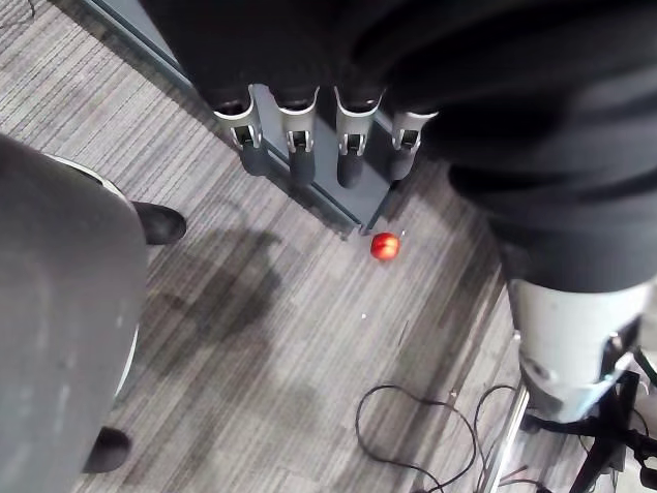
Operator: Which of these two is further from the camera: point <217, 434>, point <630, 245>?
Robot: That would be point <217, 434>.
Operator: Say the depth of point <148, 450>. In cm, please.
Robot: Depth: 56.4 cm.
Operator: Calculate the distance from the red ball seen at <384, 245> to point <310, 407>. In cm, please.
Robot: About 39.5 cm.
